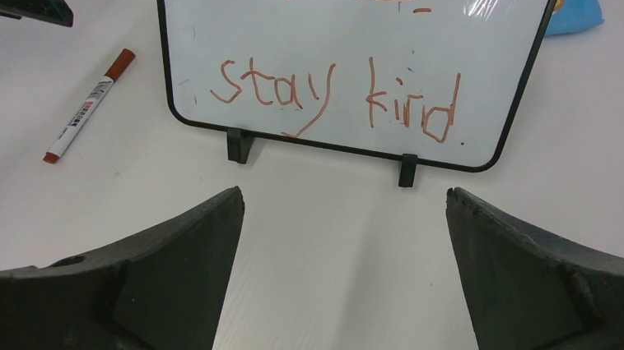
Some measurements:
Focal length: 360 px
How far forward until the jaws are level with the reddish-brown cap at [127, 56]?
23.7cm

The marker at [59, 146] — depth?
32.6cm

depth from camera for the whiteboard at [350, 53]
28.0cm

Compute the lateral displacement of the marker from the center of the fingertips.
left 26.5cm

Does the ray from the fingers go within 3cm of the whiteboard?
no

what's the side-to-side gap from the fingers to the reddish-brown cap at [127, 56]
left 23.3cm

